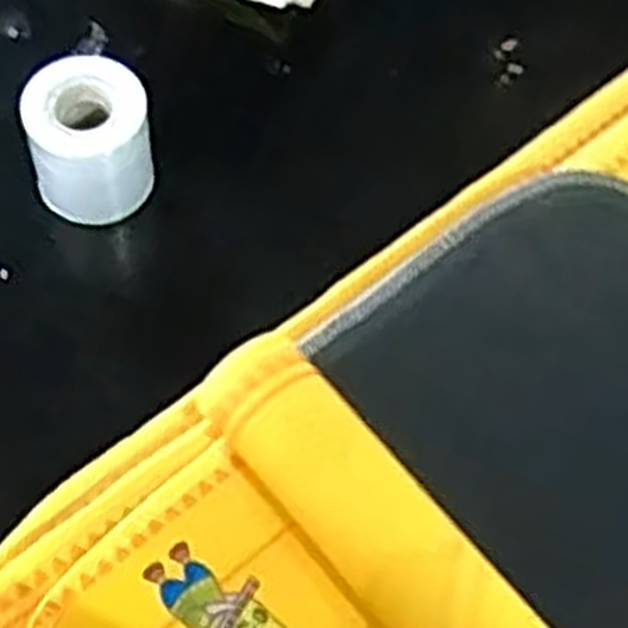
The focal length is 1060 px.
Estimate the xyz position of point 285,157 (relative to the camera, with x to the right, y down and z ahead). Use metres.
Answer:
(-0.018, -0.095, 0.642)

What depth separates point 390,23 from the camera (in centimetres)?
68.8

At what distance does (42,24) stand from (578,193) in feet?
1.139

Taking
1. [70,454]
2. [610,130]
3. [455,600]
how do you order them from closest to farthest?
[455,600] < [70,454] < [610,130]

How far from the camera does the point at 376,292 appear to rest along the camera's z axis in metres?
0.554

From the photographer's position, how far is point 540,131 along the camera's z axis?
0.640m

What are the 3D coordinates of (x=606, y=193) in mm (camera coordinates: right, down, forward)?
(155, -64, 581)

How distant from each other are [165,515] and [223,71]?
0.300m

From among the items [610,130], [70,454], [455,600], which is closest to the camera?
[455,600]

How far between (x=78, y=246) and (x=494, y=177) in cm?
23.5

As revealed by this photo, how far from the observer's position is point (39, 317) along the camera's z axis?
1.821 feet

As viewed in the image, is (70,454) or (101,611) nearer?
(101,611)

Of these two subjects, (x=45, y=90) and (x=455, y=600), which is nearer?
(x=455, y=600)

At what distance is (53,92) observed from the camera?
0.557 m

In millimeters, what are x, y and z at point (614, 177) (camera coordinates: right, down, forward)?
(166, -75, 604)

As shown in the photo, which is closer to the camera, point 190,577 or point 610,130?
point 190,577

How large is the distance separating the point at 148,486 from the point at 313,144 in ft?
0.824

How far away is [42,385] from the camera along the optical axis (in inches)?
21.08

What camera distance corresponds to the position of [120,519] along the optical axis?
0.488 meters

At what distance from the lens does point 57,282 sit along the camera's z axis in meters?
0.571

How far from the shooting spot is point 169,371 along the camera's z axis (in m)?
0.541

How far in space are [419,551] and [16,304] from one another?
25.8cm

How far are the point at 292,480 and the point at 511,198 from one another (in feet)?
0.719
